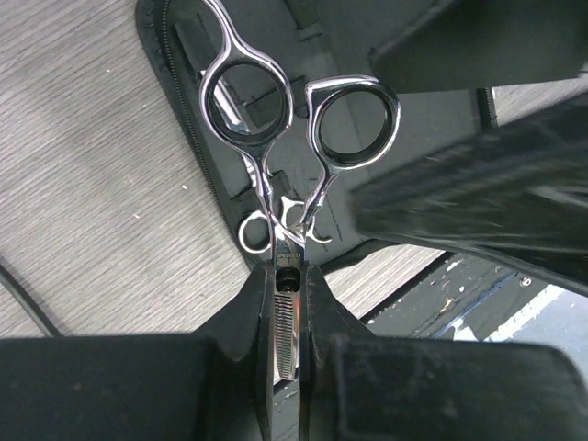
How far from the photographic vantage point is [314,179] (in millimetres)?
277

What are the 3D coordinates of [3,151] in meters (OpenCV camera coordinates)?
(-0.158, -0.038, 0.213)

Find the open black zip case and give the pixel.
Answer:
(197, 110)

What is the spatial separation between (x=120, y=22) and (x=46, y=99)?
0.059 m

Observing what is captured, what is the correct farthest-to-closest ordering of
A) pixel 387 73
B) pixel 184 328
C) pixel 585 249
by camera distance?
pixel 184 328 > pixel 387 73 > pixel 585 249

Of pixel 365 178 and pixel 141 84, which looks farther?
pixel 365 178

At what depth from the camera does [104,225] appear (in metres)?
0.242

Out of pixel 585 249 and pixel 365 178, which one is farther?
pixel 365 178

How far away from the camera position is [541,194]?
68 mm

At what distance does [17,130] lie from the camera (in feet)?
0.699

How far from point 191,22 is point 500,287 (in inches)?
13.59

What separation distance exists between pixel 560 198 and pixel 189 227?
0.737ft

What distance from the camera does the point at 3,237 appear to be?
22.4 centimetres

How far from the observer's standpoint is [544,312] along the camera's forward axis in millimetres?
412

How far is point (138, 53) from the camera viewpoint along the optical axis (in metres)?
0.224

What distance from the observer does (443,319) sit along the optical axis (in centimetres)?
36.5

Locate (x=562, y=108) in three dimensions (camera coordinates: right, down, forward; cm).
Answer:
(4.2, -1.7, 6.2)

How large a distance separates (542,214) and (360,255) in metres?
0.230
